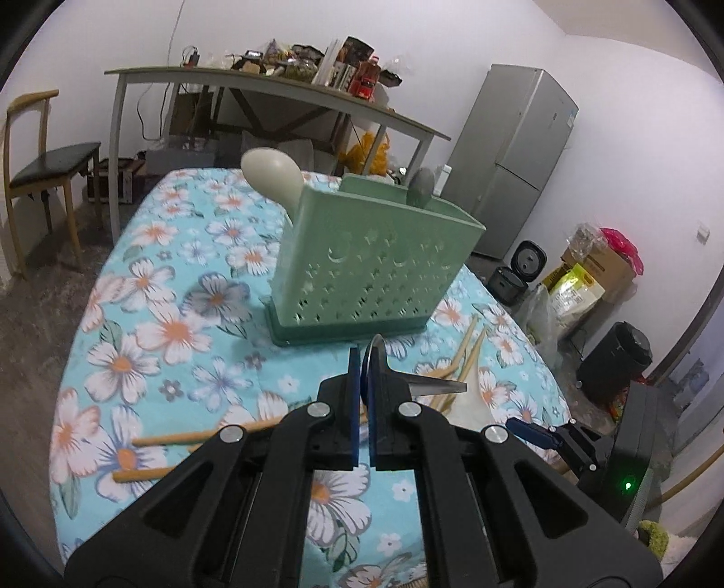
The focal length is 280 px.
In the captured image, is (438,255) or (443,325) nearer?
(438,255)

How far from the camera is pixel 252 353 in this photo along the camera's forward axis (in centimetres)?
21.1

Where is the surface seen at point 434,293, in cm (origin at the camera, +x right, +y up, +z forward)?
(7.5, -0.7, 28.8)

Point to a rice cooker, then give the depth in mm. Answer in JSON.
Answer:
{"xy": [516, 272], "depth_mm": 1718}

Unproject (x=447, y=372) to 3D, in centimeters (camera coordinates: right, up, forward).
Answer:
(8.4, -8.5, 26.2)

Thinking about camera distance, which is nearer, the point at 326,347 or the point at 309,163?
the point at 326,347

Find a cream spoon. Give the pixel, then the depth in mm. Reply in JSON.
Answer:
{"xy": [272, 174], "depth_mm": 189}

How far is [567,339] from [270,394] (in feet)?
6.911

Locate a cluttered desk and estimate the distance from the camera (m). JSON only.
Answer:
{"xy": [290, 86], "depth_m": 0.631}

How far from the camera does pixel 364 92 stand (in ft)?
3.430

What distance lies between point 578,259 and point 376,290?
68.78 inches

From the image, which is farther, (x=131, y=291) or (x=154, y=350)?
(x=131, y=291)

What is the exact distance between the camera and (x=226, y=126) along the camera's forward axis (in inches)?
55.11

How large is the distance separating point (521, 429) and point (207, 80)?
1.025m

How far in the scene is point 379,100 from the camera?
179.1 cm

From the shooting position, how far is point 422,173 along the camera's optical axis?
23.8 centimetres

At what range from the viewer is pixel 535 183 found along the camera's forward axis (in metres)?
1.820

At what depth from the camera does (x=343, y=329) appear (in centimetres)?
25.7

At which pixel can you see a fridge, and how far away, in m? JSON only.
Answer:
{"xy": [516, 158], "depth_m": 1.642}

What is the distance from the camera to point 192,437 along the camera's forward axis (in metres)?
0.134

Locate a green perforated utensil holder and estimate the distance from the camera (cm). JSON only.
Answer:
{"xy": [371, 267], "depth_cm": 22.3}

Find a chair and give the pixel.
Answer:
(41,158)

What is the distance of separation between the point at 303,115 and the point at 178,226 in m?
1.548
